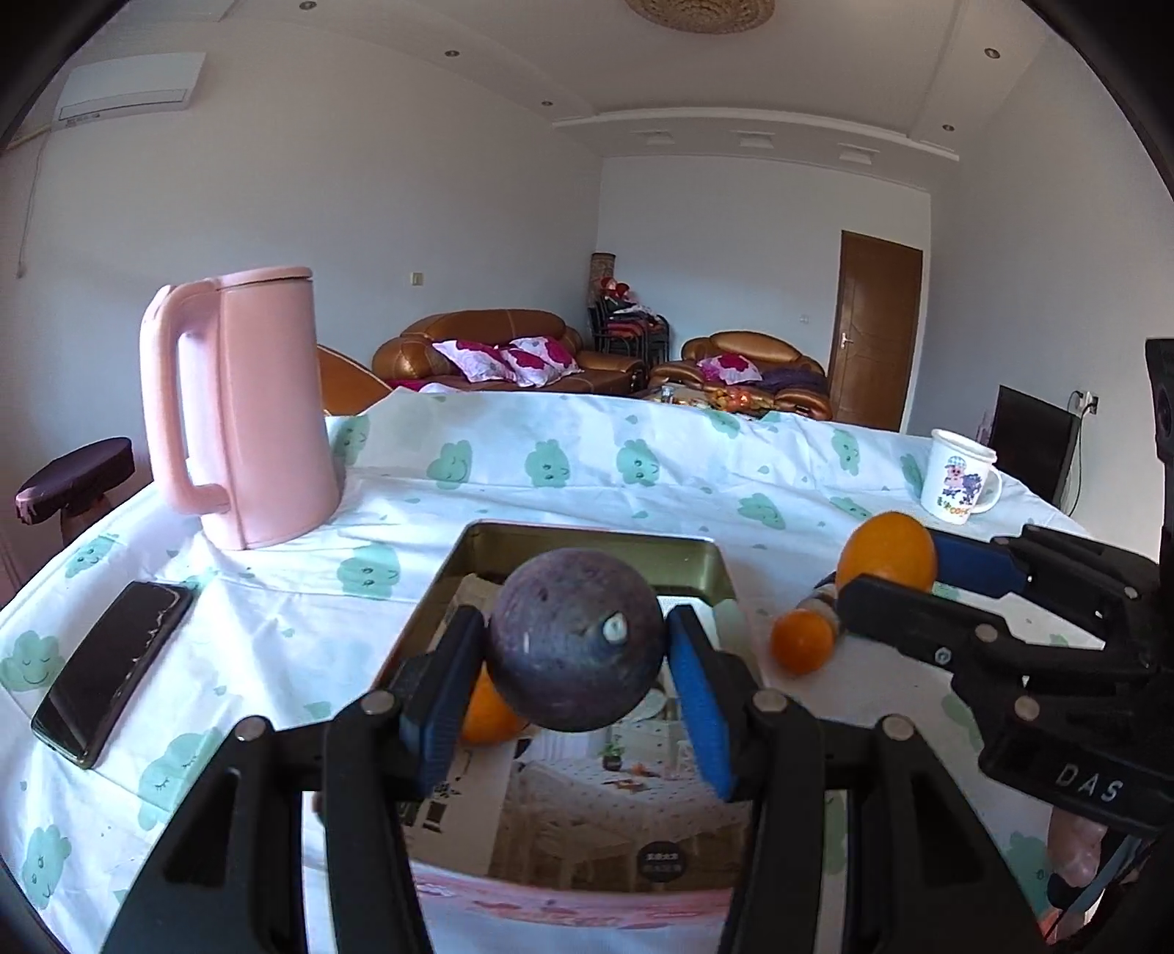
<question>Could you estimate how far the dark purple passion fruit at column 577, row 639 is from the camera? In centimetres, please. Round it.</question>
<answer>10 centimetres</answer>
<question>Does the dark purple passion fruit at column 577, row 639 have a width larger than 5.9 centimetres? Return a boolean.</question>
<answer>false</answer>
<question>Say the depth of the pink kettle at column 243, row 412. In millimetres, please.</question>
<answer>259 millimetres</answer>
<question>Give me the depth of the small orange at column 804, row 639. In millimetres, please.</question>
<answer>206 millimetres</answer>
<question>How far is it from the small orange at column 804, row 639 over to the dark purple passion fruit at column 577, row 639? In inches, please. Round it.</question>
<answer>7 inches</answer>
